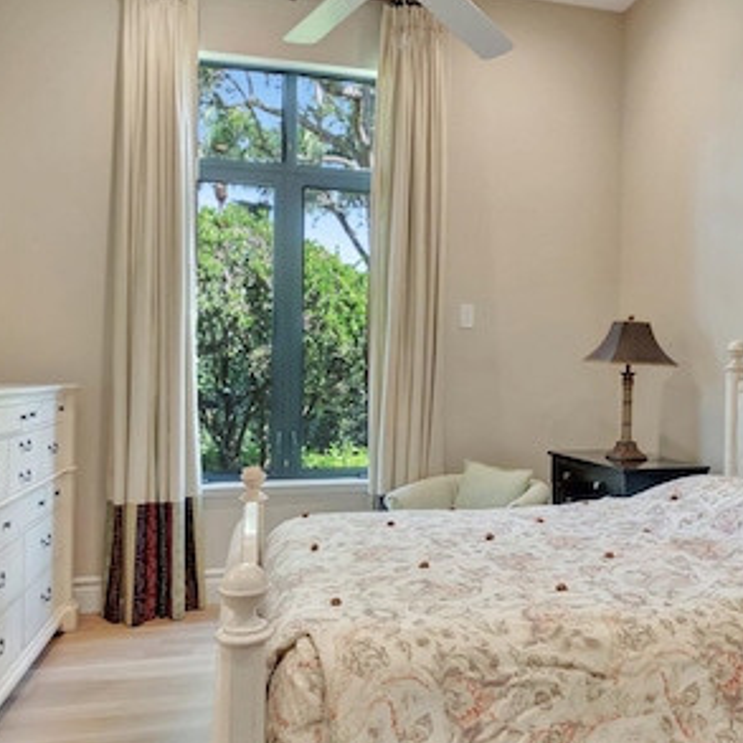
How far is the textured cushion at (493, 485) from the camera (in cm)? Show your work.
Edges: (458, 483), (530, 483)
True size: about 33.9 cm
Apparent size = 530 - 458 = 72 px
Focal length: about 830 px
Depth = focal length * true size / apparent size = 830 * 33.9 / 72 = 390.8 cm
